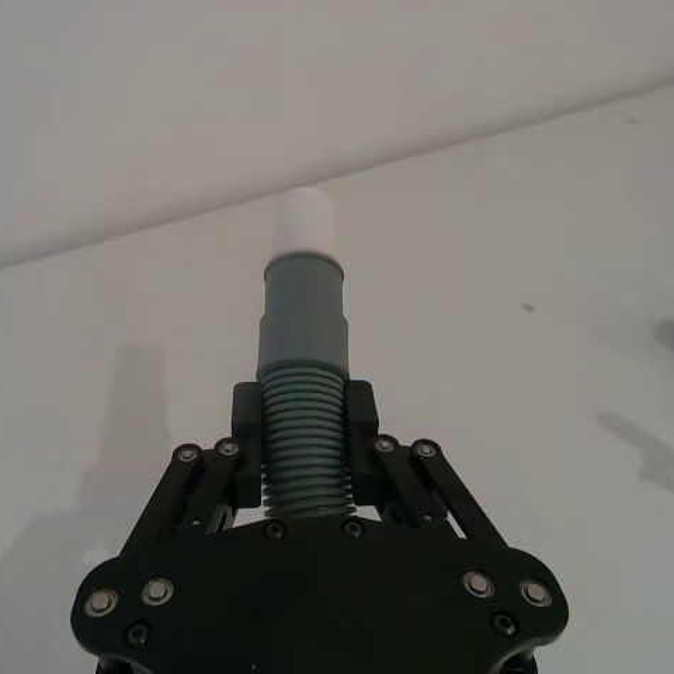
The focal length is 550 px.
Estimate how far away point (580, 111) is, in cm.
48.7
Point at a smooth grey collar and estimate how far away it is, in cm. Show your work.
Location: (306, 296)
Endpoints: (263, 315), (343, 315)
Span in pixels = 343 - 263 = 80 px
True span ≈ 2.5 cm
Depth = focal length * true span / span in pixels = 550 * 2.5 / 80 = 17.2 cm
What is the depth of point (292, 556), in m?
0.10
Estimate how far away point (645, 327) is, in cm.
30.8
